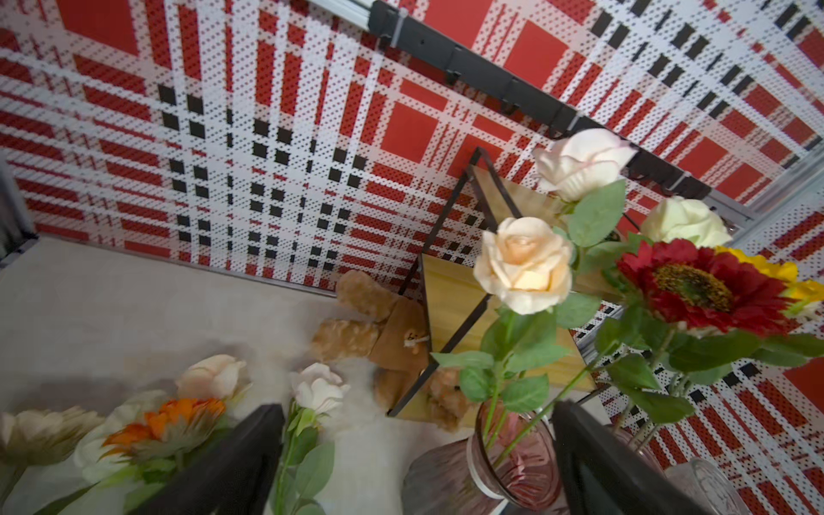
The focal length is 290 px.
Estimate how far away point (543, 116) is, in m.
0.387
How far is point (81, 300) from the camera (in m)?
0.414
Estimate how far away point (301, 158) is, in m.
0.445
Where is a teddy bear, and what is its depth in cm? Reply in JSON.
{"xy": [390, 340], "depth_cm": 47.4}
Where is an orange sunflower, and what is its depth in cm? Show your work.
Position in the image: (178, 428)
Edge pixels: (158, 410), (170, 456)
Apparent size = √((170 - 158)² + (456 - 410)²) = 48 px
Real size ≈ 5.1 cm
Distance from the camera = focal length · real size / apparent size = 290 · 5.1 / 48 = 30.8 cm
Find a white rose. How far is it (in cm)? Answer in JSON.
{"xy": [522, 265], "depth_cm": 19.0}
